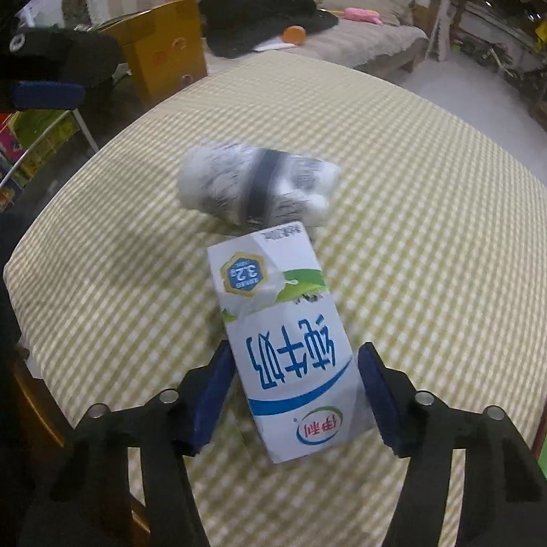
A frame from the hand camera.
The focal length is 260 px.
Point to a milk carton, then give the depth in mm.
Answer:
[285, 340], 98 mm
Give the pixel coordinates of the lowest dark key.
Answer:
lowest dark key not found
